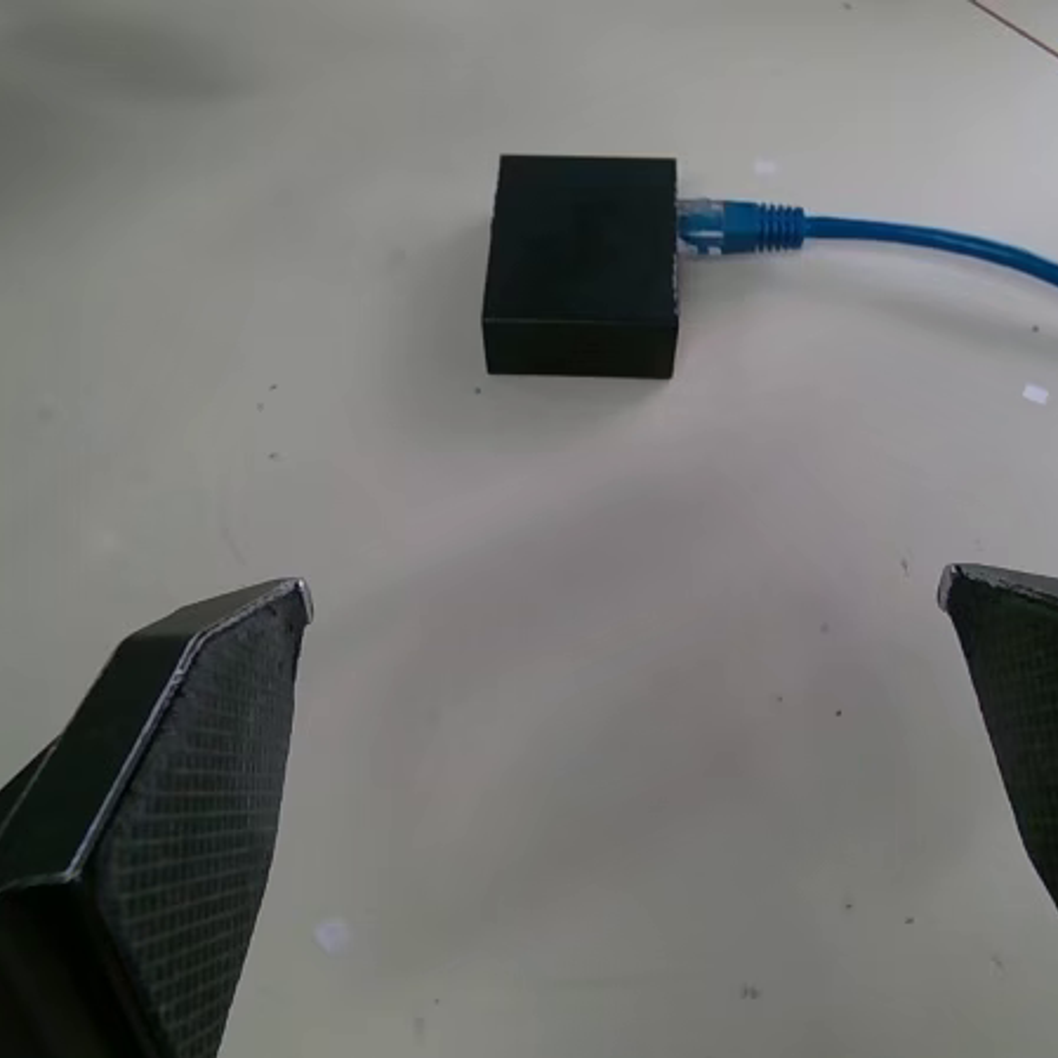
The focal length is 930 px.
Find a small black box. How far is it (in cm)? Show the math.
Position in the image: (580, 295)
Opposite edges: (488, 266), (675, 266)
Size in pixels = 675 - 488 = 187 px
Physical size ~ 4.1 cm
Depth = focal length * physical size / size in pixels = 930 * 4.1 / 187 = 20.4 cm
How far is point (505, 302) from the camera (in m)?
0.202
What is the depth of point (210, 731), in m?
0.074
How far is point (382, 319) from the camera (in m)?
0.222
